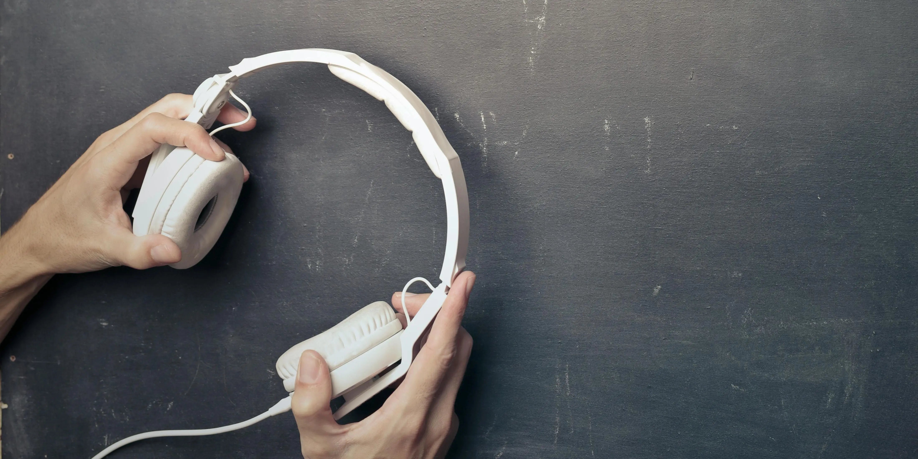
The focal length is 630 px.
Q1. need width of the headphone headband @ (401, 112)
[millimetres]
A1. 153 millimetres

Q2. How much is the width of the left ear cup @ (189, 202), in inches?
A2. 2.5 inches

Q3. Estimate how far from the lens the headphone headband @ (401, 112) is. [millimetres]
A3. 370 millimetres

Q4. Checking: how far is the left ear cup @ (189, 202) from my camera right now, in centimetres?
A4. 38.6 centimetres

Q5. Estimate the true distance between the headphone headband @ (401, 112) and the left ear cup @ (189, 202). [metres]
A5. 0.141 metres

